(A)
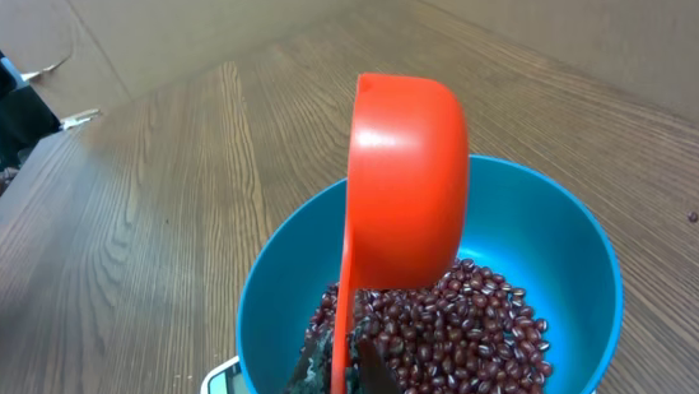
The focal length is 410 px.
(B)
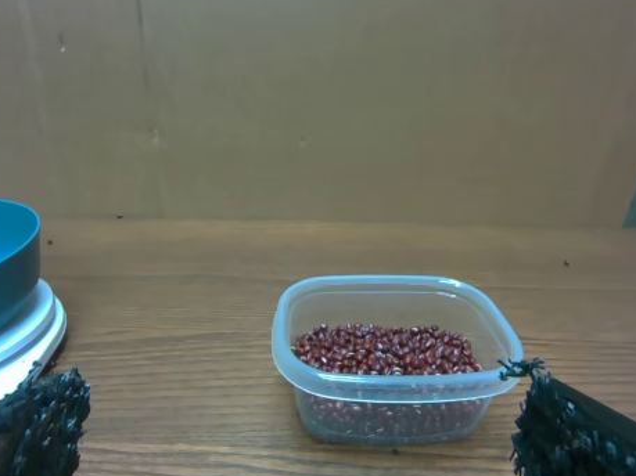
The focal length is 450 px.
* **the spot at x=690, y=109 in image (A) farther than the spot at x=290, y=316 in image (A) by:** 12cm.
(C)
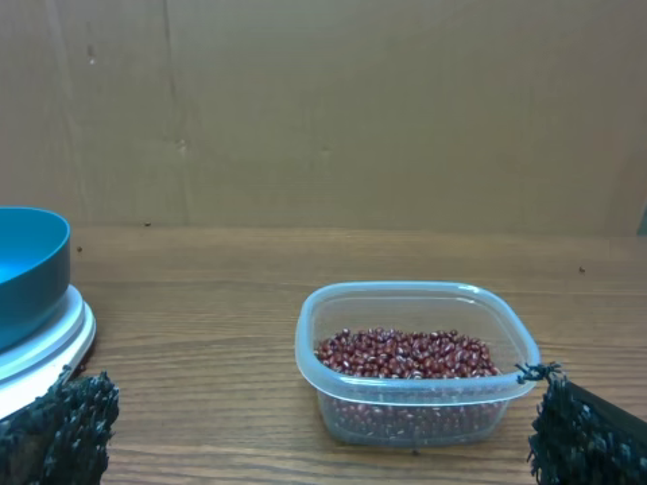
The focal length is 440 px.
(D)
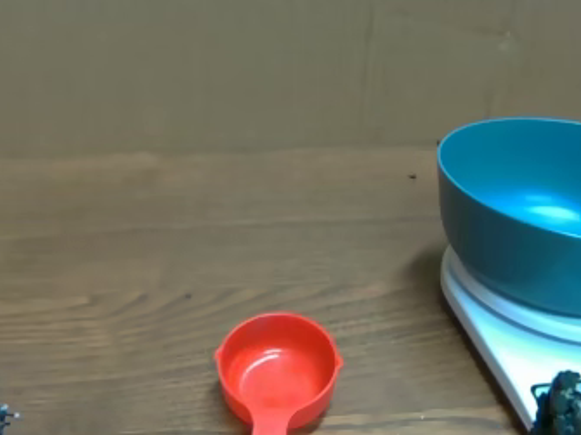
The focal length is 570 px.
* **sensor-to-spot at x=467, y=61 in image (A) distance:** 56cm.
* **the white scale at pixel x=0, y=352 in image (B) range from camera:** 32cm.
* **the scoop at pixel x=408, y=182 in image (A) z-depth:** 10cm.
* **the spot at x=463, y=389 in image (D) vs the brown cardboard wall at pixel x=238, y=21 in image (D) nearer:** The spot at x=463, y=389 in image (D).
